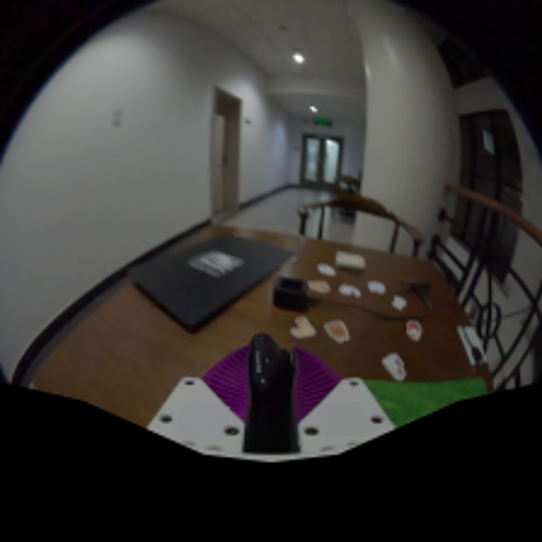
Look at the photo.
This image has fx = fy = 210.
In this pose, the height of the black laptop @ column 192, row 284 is 0.016 metres.
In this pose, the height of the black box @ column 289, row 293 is 0.033 metres.
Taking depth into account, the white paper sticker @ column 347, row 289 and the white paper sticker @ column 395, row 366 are 0.187 metres apart.
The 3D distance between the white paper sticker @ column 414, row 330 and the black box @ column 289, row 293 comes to 0.223 metres.
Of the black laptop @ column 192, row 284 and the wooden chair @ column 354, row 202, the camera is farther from the wooden chair.
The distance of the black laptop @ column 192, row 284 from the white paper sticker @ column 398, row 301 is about 0.380 metres.
